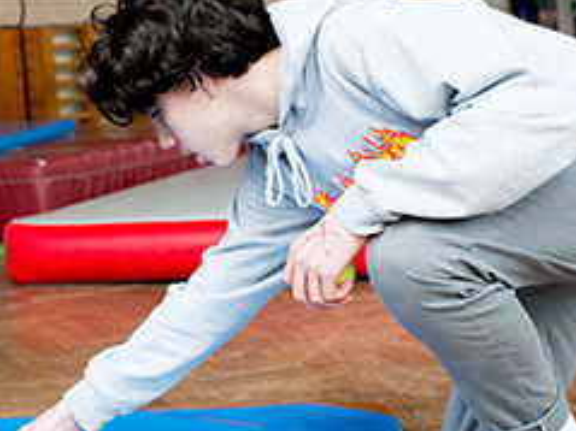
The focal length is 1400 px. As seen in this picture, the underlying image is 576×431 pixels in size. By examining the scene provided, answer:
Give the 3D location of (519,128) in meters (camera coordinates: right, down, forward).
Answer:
(0.24, -0.09, 1.48)

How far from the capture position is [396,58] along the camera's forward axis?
5.04 feet

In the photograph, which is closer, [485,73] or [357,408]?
[485,73]

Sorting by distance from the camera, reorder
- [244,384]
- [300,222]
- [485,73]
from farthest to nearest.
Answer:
[244,384] → [300,222] → [485,73]

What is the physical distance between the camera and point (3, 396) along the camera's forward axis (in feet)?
8.88

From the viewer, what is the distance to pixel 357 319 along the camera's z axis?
334 cm

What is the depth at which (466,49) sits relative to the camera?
1516mm

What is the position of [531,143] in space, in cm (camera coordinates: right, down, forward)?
(25, -8, 149)

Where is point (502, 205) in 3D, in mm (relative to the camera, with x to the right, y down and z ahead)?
(229, -11, 1541)

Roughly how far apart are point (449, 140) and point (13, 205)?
3.50 m

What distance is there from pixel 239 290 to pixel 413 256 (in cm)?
34

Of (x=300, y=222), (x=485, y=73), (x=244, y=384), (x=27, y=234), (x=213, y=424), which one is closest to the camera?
(x=485, y=73)

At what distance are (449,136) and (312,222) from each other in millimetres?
328

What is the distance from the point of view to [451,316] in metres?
1.51

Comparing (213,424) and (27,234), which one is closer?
(213,424)

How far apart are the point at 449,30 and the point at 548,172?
0.61ft

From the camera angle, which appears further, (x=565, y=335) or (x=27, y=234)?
(x=27, y=234)

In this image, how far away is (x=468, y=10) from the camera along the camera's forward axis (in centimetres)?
156

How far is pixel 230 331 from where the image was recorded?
1.80m

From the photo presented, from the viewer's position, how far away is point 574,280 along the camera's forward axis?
66.6 inches

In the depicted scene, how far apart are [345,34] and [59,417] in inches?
25.3

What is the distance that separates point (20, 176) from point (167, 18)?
333cm

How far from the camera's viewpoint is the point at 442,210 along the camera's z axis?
1.52 meters
